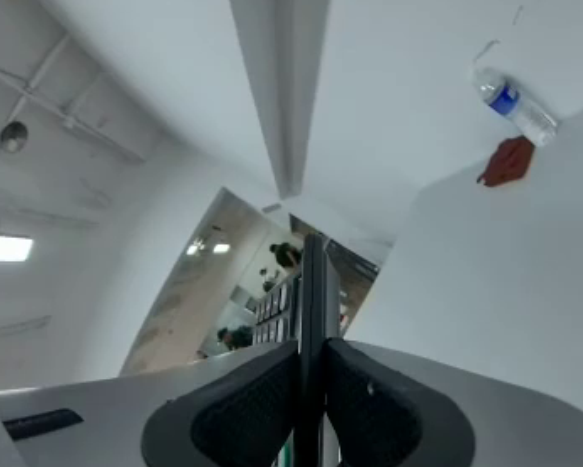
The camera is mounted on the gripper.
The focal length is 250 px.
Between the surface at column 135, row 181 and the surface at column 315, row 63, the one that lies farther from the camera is the surface at column 135, row 181.
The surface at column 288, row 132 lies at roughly 120 cm from the camera.
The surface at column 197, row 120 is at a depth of 136 cm.
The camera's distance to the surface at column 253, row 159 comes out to 150 cm.
